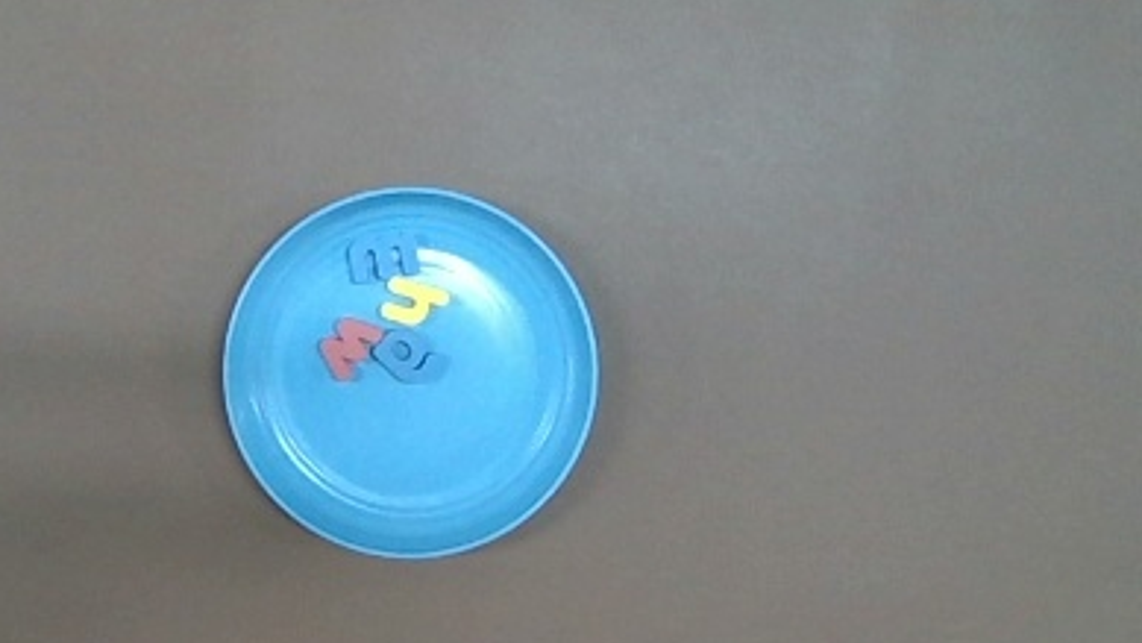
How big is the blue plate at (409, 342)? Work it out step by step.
Physical span ~ 19.7 cm
Edge pixels: (224, 372), (597, 372)
Apparent span = 597 - 224 = 373 px
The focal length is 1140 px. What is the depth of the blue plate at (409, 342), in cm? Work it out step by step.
Distance from the camera = focal length * physical span / apparent span = 1140 * 19.7 / 373 = 60.2 cm
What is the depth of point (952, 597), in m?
0.629
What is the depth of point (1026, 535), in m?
0.624
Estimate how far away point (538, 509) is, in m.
0.606
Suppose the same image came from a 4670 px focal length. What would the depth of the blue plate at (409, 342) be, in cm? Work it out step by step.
Distance from the camera = focal length * physical span / apparent span = 4670 * 19.7 / 373 = 246.6 cm
